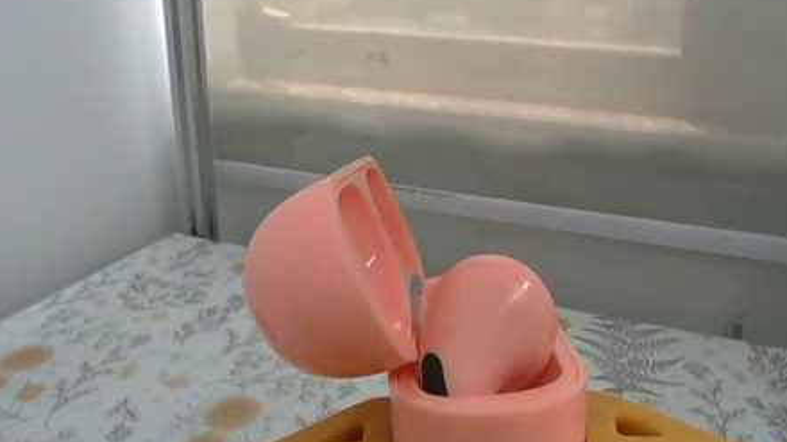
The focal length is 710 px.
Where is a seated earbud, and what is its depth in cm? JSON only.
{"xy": [490, 324], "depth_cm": 7.6}
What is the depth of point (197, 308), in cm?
67.5
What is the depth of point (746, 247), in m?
0.742
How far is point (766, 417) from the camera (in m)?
0.544
